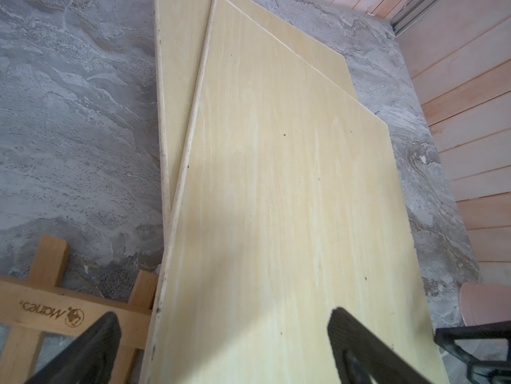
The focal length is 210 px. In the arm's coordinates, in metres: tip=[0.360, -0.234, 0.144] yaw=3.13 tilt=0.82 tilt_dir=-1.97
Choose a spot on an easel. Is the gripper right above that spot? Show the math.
Easel: at (33, 309)
Where the gripper would land: (206, 306)
Error right in the image ≈ -0.097 m
Error up in the image ≈ -0.005 m
Image right, in the arm's axes = (cos(yaw), sin(yaw)) = (cos(3.13), sin(3.13)) = (-1.000, 0.012)
Image up, in the arm's axes = (-sin(yaw), cos(yaw)) = (-0.012, -1.000)
Move = error right × image right + error up × image up = -0.097 × (-1.000, 0.012) + (-0.005) × (-0.012, -1.000) = (0.097, 0.004) m
New position = tip + move = (0.360, -0.234) + (0.097, 0.004) = (0.457, -0.230) m
Length of the move = √(0.097² + 0.004²) = 0.097 m
Lined up (within 0.02 m)? 0.097 ≥ 0.02, so no
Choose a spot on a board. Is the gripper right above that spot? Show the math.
Board: at (289, 199)
Where the gripper would land: (206, 306)
Error right in the image ≈ 0.070 m
Error up in the image ≈ 0.067 m
Image right, in the arm's axes = (cos(yaw), sin(yaw)) = (cos(3.13), sin(3.13)) = (-1.000, 0.012)
Image up, in the arm's axes = (-sin(yaw), cos(yaw)) = (-0.012, -1.000)
Move = error right × image right + error up × image up = 0.070 × (-1.000, 0.012) + 0.067 × (-0.012, -1.000) = (-0.071, -0.066) m
New position = tip + move = (0.360, -0.234) + (-0.071, -0.066) = (0.289, -0.300) m
Length of the move = √((-0.071)² + (-0.066)²) = 0.097 m
Lined up (within 0.02 m)? 0.097 ≥ 0.02, so no
